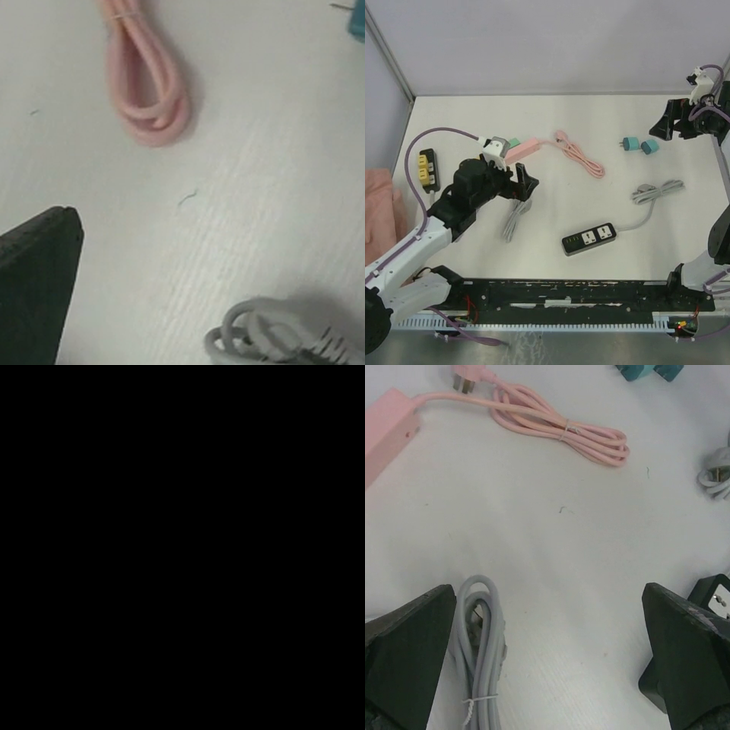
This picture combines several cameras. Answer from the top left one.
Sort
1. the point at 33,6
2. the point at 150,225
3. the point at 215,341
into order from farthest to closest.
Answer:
the point at 33,6, the point at 150,225, the point at 215,341

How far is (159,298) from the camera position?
15.94 inches

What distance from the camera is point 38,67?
45.5 centimetres

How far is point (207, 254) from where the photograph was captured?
390mm

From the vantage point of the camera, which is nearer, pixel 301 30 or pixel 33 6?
pixel 301 30

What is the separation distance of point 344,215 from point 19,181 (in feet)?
0.774

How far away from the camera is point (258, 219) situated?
1.229ft

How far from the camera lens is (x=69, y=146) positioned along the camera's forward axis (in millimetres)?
441

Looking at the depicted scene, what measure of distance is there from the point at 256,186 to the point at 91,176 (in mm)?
121

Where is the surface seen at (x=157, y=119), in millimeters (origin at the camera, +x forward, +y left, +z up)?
(388, 14, 39)

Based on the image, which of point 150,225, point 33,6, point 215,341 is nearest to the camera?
point 215,341

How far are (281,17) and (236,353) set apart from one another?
7.87 inches

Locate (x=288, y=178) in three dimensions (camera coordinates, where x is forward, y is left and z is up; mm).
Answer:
(366, -64, 3)

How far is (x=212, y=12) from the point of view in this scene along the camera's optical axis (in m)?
0.392

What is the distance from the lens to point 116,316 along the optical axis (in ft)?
1.376

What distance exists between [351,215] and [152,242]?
132 millimetres

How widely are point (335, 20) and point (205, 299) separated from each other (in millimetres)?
188

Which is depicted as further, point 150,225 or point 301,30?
point 150,225

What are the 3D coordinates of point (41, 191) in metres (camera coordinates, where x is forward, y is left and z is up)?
(0.450, 0.096, -0.005)

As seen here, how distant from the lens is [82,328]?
43.2 cm

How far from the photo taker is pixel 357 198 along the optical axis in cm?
34.7

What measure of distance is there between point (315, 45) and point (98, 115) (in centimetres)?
15.7
